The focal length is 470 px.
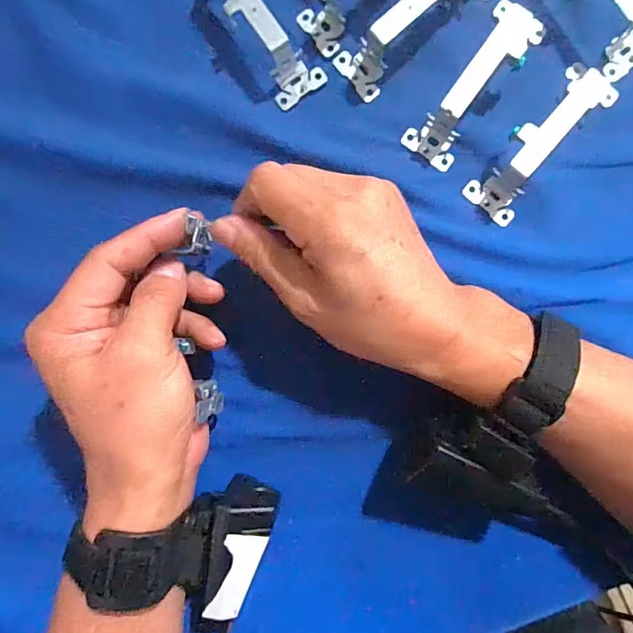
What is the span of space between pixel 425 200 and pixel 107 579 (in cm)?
25.6

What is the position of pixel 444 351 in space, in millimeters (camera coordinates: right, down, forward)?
(61, 17, 222)

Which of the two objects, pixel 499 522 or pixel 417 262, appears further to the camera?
pixel 499 522

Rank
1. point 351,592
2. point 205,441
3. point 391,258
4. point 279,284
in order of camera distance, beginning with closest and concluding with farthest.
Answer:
point 391,258, point 279,284, point 205,441, point 351,592

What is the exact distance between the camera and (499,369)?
0.219m

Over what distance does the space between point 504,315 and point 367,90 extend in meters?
0.160

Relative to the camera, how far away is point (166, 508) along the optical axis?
0.772 feet

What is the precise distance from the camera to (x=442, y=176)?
281 millimetres

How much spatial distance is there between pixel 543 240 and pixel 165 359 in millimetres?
222

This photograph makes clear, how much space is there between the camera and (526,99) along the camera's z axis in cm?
26.7

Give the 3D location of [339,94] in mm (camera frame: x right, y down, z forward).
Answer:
(15, -135, 288)

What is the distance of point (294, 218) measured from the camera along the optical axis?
0.685 feet

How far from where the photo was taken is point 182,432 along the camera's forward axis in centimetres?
22.9

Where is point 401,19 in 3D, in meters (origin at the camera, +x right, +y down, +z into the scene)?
(0.047, -0.164, 0.258)

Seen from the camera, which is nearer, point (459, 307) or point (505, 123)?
point (459, 307)

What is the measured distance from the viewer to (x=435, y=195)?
28.1 cm

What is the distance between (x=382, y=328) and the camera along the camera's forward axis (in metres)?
0.219

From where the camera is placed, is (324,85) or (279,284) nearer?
(279,284)

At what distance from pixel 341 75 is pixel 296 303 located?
0.506 feet

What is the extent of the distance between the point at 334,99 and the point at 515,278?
15.4 centimetres

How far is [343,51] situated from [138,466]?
10.06 inches

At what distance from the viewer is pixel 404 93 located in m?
0.284

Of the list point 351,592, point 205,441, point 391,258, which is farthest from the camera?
point 351,592
